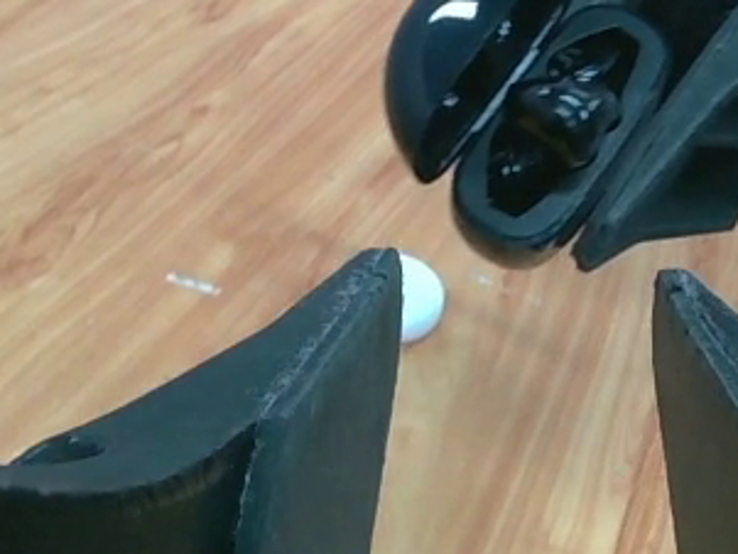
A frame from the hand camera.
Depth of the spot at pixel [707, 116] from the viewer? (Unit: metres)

0.172 m.

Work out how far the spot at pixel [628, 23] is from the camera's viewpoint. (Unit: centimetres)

15.6 cm.

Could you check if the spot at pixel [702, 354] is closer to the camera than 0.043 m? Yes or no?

No.

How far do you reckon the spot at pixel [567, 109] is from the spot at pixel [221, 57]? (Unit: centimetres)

49.1 cm.

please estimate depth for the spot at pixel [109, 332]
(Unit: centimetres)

45.0 cm.

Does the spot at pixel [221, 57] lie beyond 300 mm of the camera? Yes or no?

Yes.

